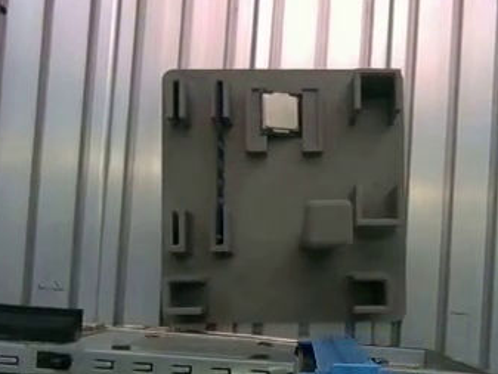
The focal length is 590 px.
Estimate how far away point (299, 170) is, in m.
0.503
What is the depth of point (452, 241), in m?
0.514
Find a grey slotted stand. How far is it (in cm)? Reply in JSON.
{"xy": [285, 160], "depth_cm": 50.2}
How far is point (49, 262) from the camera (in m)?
0.502
